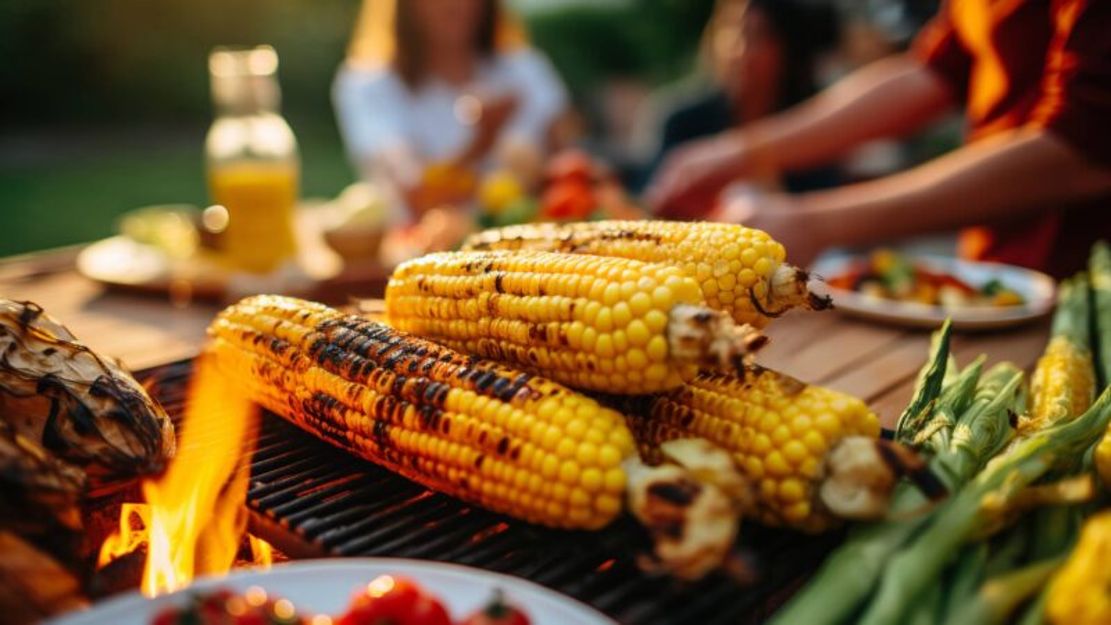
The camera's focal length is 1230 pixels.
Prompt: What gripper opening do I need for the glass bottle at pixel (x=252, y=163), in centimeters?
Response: I'd put it at 10.8cm.

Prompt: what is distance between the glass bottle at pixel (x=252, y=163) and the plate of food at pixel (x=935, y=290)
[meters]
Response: My estimate is 0.781m.

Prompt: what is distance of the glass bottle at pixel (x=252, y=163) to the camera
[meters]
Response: Roughly 1.440m.

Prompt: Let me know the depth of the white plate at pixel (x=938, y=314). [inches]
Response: That's 44.5in.

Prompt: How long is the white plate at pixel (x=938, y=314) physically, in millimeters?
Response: Estimated 225mm.

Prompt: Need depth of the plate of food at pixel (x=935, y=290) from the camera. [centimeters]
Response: The camera is 121.5cm from the plate of food at pixel (x=935, y=290).

